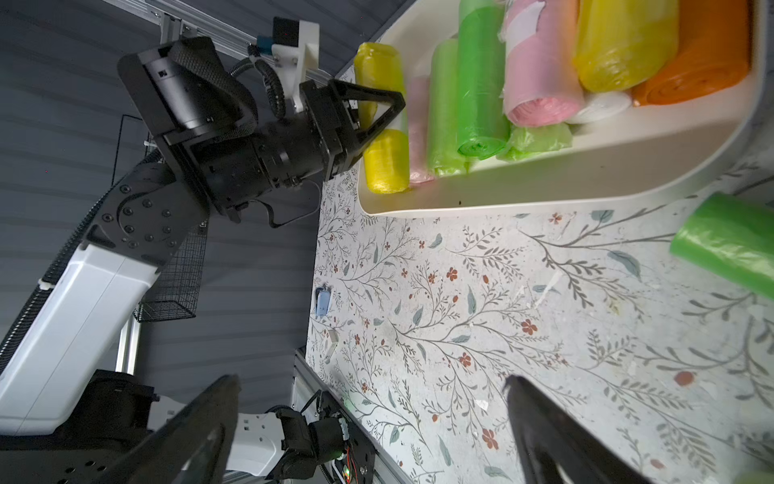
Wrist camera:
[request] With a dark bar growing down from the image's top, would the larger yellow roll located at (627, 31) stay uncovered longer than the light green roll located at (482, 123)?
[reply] no
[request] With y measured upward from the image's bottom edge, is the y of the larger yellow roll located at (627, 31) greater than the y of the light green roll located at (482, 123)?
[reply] yes
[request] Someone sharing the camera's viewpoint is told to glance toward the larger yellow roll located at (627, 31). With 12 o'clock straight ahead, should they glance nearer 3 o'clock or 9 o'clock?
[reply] 3 o'clock
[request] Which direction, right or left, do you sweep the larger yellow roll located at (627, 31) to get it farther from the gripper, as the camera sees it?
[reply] right
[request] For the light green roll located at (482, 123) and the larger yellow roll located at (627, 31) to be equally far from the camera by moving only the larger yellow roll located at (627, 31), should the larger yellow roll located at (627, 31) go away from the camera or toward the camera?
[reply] away from the camera
